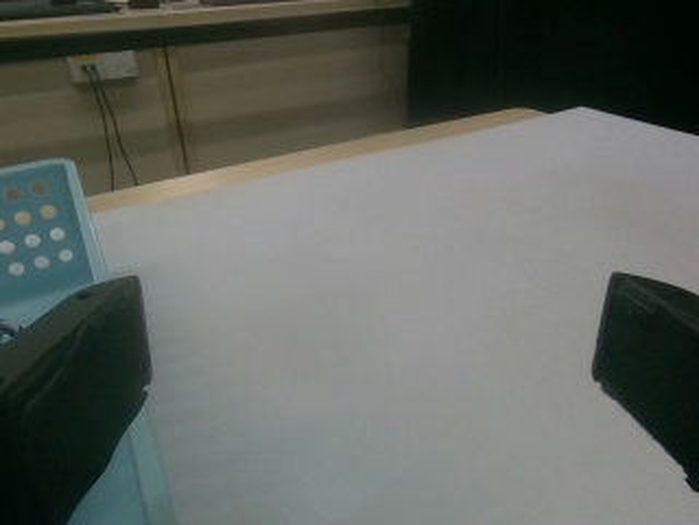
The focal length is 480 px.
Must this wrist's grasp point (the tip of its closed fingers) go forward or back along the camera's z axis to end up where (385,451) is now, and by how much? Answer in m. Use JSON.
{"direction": "forward", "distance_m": 0.100}

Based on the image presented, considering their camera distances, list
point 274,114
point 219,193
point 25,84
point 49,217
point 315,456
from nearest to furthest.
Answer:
point 315,456 → point 49,217 → point 219,193 → point 25,84 → point 274,114

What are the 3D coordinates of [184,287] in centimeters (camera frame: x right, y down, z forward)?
(-11.2, 1.7, 31.5)

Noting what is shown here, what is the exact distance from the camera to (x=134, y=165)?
1409 millimetres

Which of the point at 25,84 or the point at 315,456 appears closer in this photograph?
the point at 315,456

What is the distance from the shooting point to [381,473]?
205mm

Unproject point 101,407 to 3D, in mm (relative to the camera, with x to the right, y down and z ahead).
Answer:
(-39, 23, 72)

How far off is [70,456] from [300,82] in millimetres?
1691

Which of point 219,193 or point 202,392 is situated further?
point 219,193

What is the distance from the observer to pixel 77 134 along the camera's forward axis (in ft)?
4.22

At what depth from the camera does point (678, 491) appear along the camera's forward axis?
0.659 ft

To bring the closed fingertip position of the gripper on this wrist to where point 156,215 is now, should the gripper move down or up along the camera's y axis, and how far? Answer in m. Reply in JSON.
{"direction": "up", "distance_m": 0.048}

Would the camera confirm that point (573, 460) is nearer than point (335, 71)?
Yes

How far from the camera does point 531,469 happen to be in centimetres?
20.8

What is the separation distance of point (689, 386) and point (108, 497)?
203 millimetres

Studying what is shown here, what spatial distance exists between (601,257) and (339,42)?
1.50 meters

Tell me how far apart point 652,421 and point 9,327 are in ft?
0.73

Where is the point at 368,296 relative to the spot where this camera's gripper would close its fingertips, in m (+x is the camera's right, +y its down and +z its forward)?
(0.008, 0.014, 0.194)

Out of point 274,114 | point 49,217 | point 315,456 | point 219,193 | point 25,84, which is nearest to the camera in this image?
point 315,456

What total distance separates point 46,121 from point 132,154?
0.23 metres

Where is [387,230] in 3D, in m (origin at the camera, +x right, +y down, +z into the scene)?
(0.030, -0.025, 0.381)

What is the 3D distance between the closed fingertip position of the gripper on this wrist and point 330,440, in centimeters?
12.8

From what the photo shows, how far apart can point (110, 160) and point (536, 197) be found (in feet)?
4.28

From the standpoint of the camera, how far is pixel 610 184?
456 millimetres

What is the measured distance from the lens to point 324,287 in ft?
1.04

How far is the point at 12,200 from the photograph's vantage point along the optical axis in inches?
10.77

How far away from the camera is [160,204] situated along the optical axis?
416 mm
